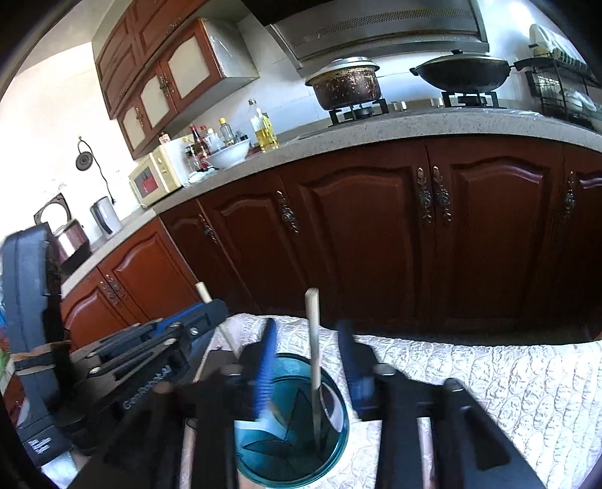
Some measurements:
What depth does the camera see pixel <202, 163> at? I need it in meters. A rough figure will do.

1.03

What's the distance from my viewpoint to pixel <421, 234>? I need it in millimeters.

553

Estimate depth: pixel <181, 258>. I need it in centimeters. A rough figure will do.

114

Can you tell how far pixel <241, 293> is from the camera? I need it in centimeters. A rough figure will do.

111

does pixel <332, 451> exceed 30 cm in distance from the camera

no

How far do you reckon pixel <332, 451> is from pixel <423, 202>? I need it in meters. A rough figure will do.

0.54

